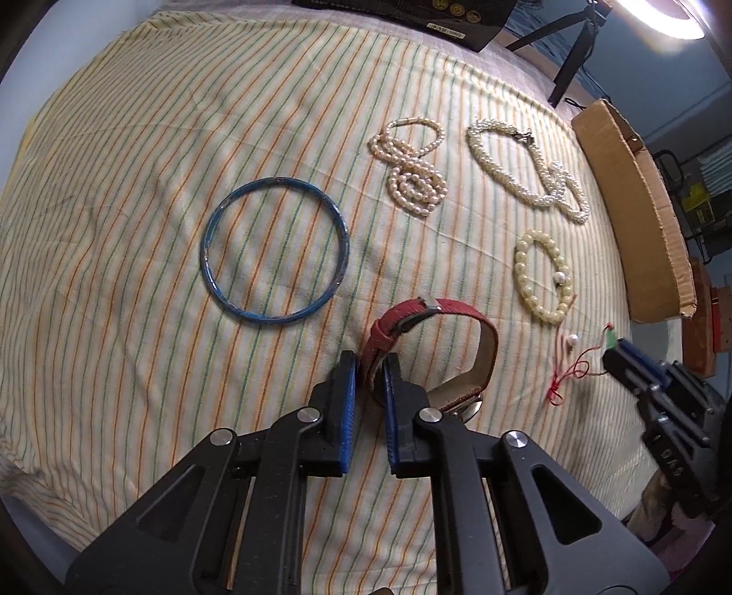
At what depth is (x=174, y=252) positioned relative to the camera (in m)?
0.11

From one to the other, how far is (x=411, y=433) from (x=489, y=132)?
21.6 cm

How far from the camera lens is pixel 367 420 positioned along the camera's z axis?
0.12 meters

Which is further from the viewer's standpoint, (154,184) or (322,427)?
(154,184)

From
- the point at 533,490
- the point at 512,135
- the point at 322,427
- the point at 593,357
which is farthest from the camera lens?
the point at 512,135

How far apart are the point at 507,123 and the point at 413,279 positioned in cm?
17.4

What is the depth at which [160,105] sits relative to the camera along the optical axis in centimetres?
11.7

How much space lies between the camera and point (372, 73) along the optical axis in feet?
0.54

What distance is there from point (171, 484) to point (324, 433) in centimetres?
4.5

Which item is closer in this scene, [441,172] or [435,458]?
[435,458]

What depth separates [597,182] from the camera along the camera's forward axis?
0.22 metres

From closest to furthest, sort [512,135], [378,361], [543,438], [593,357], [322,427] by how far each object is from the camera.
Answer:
1. [322,427]
2. [378,361]
3. [543,438]
4. [593,357]
5. [512,135]

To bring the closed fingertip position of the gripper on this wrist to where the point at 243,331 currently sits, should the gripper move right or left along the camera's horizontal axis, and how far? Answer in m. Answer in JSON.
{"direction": "left", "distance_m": 0.054}

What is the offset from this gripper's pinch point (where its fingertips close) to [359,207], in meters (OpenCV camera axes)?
(-0.003, -0.076, 0.009)

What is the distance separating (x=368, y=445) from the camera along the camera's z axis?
0.12 meters

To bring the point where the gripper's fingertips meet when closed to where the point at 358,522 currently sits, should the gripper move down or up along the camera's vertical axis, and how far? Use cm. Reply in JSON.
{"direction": "down", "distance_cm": 8.4}

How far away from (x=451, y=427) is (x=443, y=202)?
0.12 metres

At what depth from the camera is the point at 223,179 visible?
0.12 m

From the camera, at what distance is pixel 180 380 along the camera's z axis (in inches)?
4.01

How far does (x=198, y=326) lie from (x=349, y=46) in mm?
230

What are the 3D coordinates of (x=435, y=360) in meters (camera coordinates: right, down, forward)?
(0.034, 0.036, 0.134)

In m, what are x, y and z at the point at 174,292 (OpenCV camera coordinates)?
(-0.088, 0.002, 0.108)

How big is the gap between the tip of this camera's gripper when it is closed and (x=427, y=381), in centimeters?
3.2

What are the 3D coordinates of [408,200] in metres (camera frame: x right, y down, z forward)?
(0.023, -0.048, 0.149)

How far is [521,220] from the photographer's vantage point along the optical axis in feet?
0.55

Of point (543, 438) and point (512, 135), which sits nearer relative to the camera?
point (543, 438)

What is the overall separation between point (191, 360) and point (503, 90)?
33.1cm
